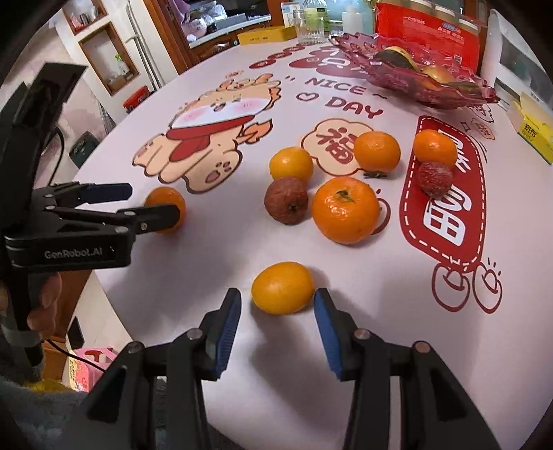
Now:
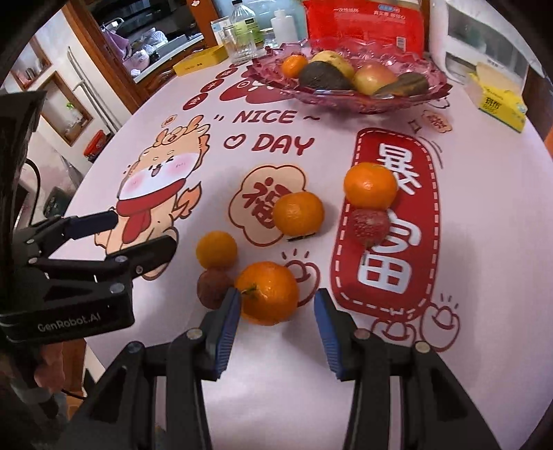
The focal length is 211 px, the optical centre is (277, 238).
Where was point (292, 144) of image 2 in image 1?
[363, 109]
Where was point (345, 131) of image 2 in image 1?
[408, 112]
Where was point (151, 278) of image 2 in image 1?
[198, 192]
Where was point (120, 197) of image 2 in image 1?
[173, 126]
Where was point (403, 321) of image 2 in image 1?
[460, 271]
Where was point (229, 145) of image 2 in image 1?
[302, 98]
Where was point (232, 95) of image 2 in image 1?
[302, 65]
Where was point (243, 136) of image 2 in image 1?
[315, 94]
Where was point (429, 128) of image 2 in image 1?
[476, 132]
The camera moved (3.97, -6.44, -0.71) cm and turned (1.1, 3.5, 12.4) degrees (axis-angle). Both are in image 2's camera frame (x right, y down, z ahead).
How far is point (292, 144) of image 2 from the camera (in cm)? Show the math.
Match in image 1: (363, 109)
Lens distortion: too large to triangulate
Estimated depth ≈ 22.4 cm
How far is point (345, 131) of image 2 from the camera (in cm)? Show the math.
Match in image 1: (408, 112)
Lens distortion: too large to triangulate
Estimated depth ≈ 21.7 cm
